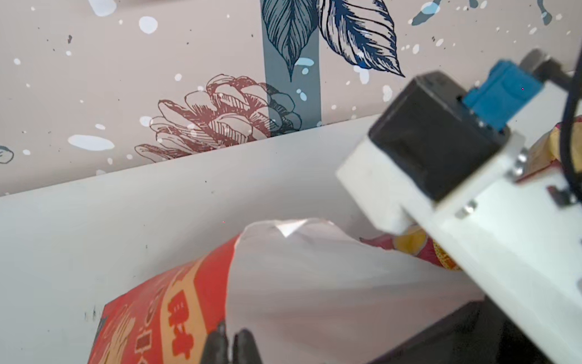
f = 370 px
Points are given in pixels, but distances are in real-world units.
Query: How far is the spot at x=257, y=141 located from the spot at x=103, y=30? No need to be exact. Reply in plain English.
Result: Approximately 28cm.
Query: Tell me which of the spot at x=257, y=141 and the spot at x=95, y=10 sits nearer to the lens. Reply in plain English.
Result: It looks like the spot at x=95, y=10 is nearer.
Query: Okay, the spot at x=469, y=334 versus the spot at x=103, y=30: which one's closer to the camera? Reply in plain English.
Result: Looks like the spot at x=469, y=334.
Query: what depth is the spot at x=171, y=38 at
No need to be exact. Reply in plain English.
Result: Around 47cm.
